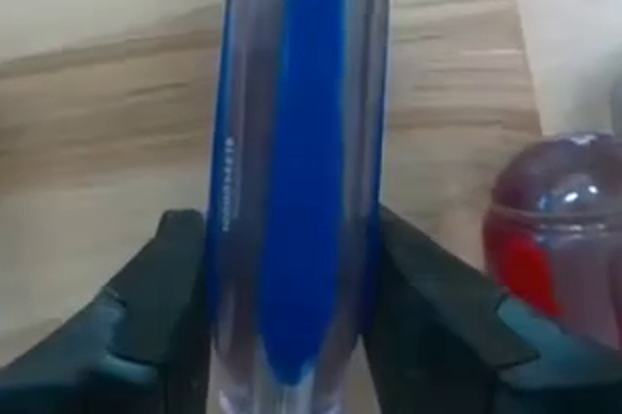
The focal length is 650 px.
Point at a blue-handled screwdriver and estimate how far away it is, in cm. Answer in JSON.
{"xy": [305, 39], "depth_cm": 7.2}
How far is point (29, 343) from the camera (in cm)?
9.0
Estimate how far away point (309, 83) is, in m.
0.072
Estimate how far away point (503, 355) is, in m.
0.061
